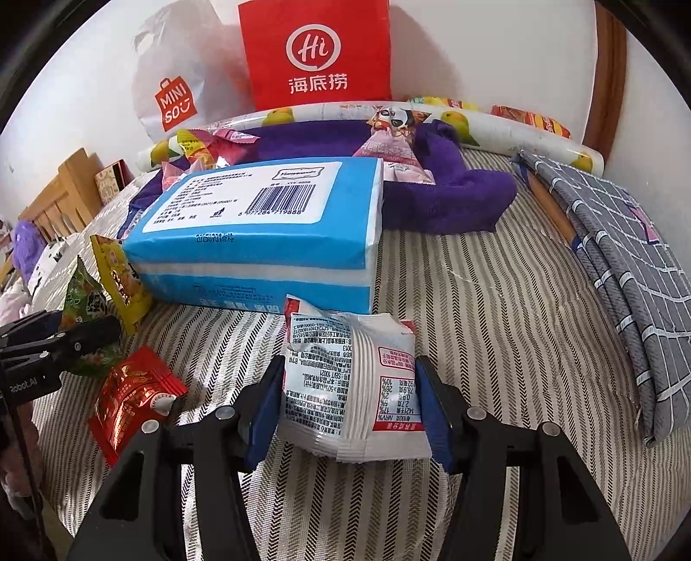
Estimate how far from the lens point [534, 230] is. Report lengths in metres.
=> About 0.198 metres.
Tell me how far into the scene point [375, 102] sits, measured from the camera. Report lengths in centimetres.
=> I'd estimate 30.5 centimetres.
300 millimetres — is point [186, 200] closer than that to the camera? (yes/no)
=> Yes
